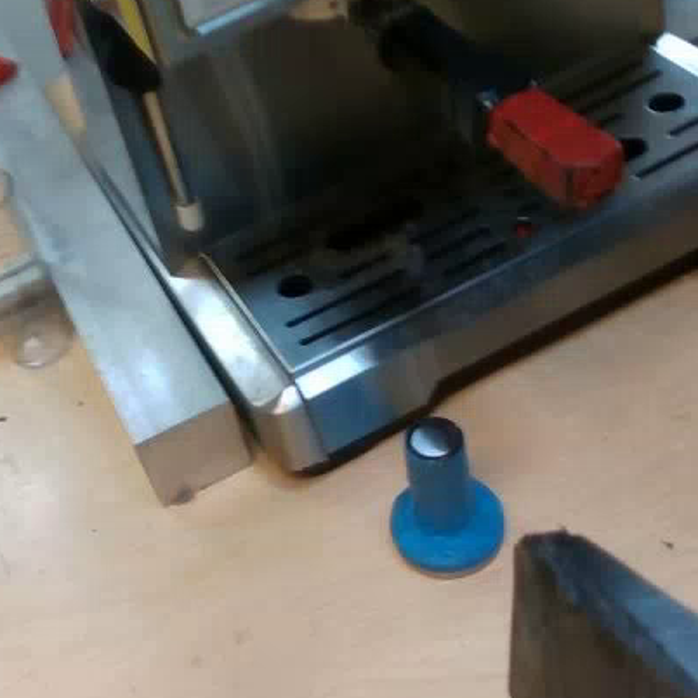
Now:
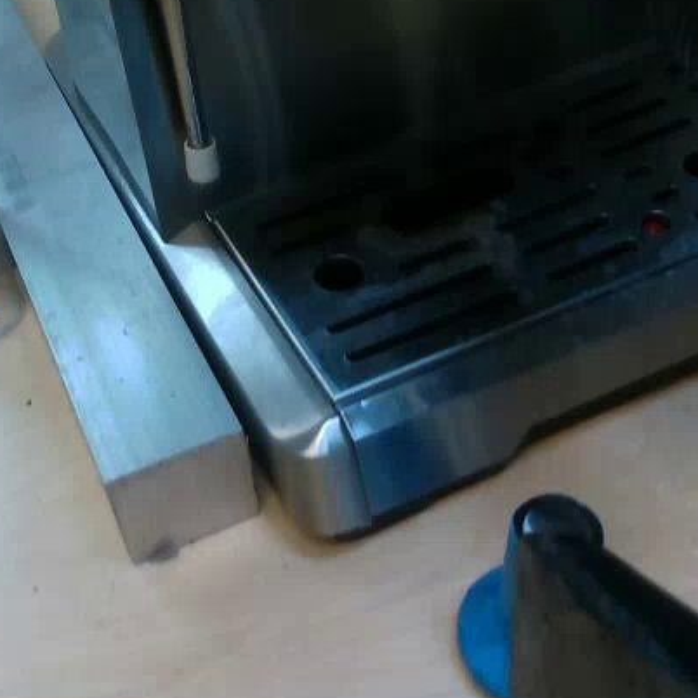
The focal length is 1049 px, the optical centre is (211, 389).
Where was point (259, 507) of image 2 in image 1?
[251, 459]
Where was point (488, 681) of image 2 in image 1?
[411, 553]
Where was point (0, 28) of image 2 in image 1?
[41, 127]
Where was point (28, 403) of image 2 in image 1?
[80, 404]
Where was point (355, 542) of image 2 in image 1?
[320, 476]
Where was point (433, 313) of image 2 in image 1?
[361, 306]
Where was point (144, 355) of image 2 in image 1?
[159, 355]
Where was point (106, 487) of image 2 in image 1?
[137, 451]
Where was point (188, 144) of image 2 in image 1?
[178, 204]
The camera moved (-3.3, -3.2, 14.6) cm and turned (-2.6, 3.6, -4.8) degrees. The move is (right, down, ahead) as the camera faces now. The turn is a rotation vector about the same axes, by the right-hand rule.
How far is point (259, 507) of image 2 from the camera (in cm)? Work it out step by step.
Match in image 1: (251, 459)
Lens distortion: small
Without the rotation = (251, 459) rotated by (2.6, -3.6, 4.8) degrees = (181, 412)
Shift in y = 412 - 507 = -95 px
Pixels from centre = 412 - 389 = 23 px
Depth = (focal length · move down - pixels from centre · move ahead) / shift = (1049 · (-3.2) - 23 · 14.6) / (-95) = (-3356.8 - 335.8) / (-95) = -3692.6 / (-95) = 38.9 cm
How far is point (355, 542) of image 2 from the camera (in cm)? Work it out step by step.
Match in image 1: (320, 476)
Lens distortion: small
Without the rotation = (320, 476) rotated by (2.6, -3.6, 4.8) degrees = (248, 434)
Shift in y = 434 - 542 = -108 px
Pixels from centre = 434 - 389 = 45 px
Depth = (focal length · move down - pixels from centre · move ahead) / shift = (1049 · (-3.2) - 45 · 14.6) / (-108) = (-3356.8 - 657) / (-108) = -4013.8 / (-108) = 37.2 cm
